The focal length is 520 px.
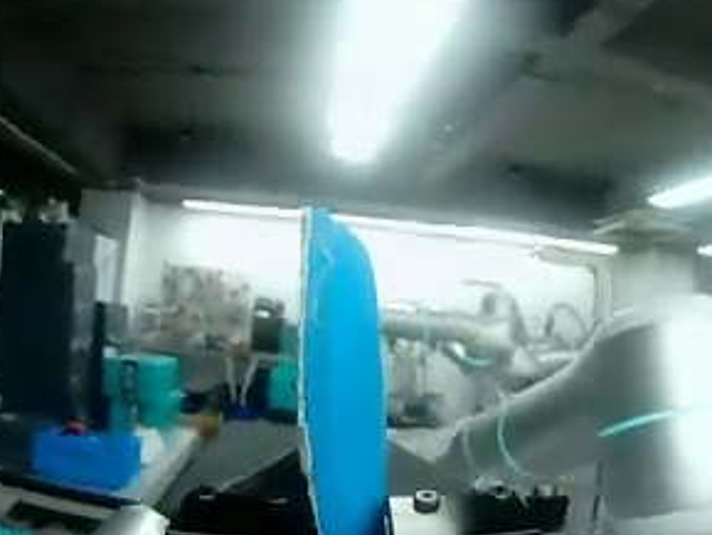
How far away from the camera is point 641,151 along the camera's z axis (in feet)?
14.968

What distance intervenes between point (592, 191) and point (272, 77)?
13.359ft

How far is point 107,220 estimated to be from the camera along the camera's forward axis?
5689 millimetres

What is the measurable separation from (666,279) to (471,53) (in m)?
4.511

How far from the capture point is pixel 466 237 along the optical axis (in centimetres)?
600.2

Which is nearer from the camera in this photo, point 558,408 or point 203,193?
point 558,408

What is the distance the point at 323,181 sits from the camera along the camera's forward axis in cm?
574.8

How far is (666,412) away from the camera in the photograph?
0.939 ft

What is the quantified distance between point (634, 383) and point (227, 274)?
5.696 meters

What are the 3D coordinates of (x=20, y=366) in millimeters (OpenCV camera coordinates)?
(-1248, 375, 1631)

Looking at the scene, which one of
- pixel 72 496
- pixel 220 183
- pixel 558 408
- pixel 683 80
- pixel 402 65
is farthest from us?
pixel 220 183

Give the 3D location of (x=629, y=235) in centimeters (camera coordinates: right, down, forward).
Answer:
(352.5, -39.6, 606.1)

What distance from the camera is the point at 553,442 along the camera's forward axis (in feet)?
1.253

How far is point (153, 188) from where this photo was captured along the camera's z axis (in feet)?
18.585

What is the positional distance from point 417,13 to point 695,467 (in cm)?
253.2

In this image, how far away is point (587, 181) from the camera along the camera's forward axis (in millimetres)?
5537

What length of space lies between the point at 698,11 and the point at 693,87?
0.892 m

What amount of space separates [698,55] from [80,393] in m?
4.184

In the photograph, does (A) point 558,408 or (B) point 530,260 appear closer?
(A) point 558,408

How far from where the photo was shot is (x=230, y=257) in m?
5.788

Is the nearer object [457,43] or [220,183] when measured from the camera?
[457,43]

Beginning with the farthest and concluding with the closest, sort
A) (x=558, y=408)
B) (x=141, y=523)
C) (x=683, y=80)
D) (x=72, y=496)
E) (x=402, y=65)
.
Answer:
(x=683, y=80), (x=402, y=65), (x=72, y=496), (x=141, y=523), (x=558, y=408)

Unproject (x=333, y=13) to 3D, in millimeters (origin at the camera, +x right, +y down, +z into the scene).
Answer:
(-140, -1625, 3061)
